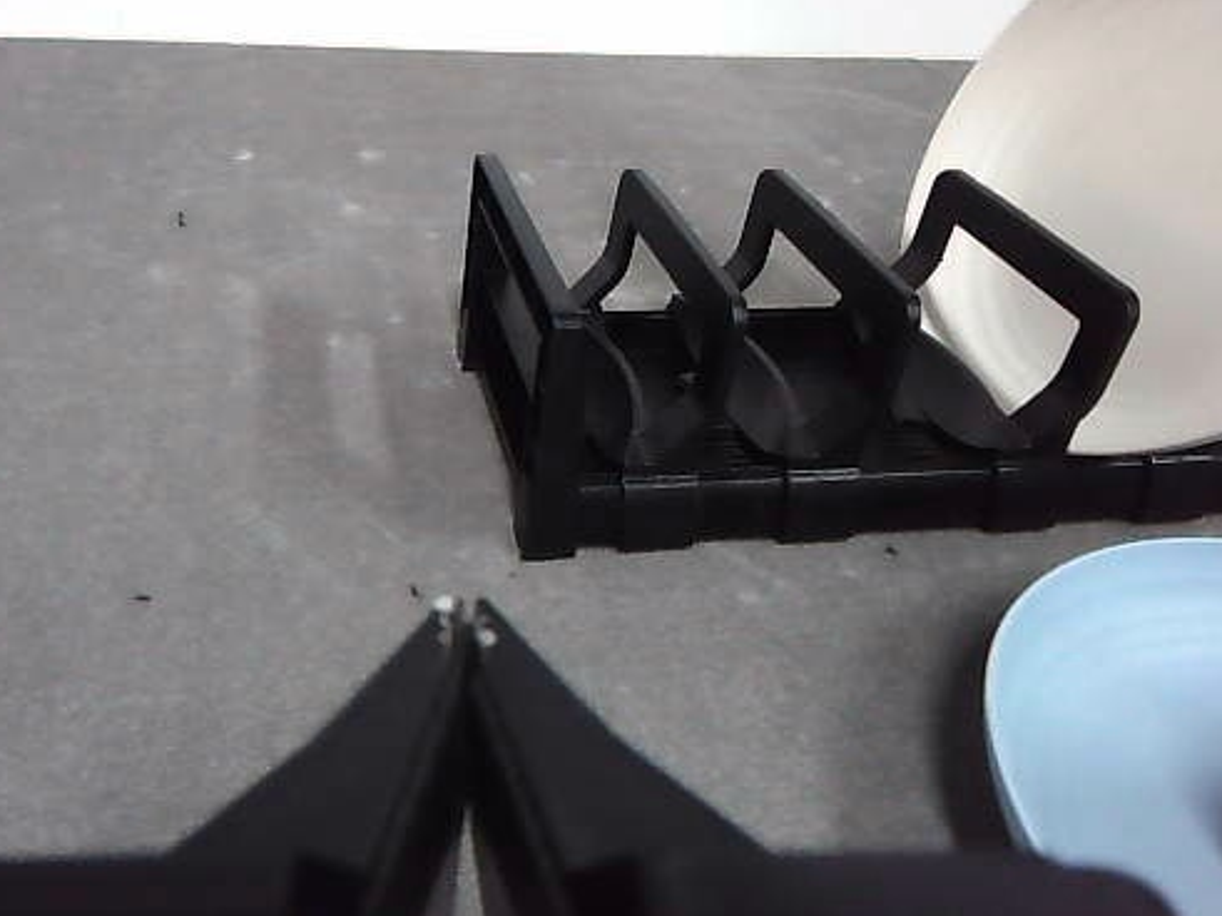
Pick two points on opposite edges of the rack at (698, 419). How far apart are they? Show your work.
True size ≈ 20.8 cm
Opposite edges: (459, 355), (1121, 355)
Apparent size = 1121 - 459 = 662 px
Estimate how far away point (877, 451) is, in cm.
35.9
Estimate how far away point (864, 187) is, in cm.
60.6
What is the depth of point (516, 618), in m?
0.304
